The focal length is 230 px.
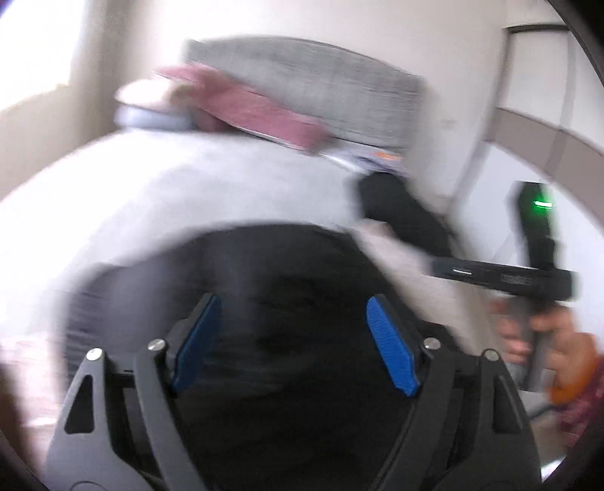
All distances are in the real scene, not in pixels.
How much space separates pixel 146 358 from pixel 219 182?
0.698 m

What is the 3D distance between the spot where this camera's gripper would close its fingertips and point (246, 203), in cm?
53.1

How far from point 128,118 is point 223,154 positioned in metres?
0.868

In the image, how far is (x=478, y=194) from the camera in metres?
1.307

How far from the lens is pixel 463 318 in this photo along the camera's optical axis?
0.443 metres

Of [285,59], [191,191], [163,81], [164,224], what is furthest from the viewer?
[285,59]

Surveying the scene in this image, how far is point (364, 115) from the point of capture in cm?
129.1

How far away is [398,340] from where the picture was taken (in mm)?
80

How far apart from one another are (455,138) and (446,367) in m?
1.894

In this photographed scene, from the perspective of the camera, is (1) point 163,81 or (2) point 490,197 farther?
(2) point 490,197

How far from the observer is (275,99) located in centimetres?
130.3

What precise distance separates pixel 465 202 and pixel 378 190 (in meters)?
1.319

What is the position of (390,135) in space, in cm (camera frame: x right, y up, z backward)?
(62.8, 69.5, -132.5)

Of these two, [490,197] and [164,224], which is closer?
[164,224]

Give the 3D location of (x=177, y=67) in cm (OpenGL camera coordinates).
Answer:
(-68.1, 101.4, -94.2)

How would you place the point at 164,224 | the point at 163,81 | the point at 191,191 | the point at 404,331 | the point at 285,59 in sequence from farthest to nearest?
the point at 285,59 > the point at 163,81 > the point at 191,191 > the point at 164,224 > the point at 404,331

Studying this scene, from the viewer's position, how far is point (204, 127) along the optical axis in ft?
3.590

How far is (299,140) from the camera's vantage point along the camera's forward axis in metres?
1.078

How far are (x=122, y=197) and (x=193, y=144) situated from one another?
51.0 centimetres

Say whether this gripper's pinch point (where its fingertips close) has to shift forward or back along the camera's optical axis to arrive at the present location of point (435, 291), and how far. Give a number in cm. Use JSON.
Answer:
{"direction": "forward", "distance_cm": 37.2}

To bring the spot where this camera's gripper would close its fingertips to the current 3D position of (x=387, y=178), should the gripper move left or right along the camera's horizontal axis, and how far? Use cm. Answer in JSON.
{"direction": "right", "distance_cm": 35.5}

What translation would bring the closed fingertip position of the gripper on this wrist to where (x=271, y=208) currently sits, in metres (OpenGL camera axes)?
(-0.062, 0.124, -0.497)

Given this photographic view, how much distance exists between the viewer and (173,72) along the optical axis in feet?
3.047

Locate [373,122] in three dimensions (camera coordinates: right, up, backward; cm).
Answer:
(51.2, 76.5, -130.2)

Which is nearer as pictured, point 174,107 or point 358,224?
point 358,224

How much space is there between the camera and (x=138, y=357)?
60mm

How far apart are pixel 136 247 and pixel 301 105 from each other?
131.2cm
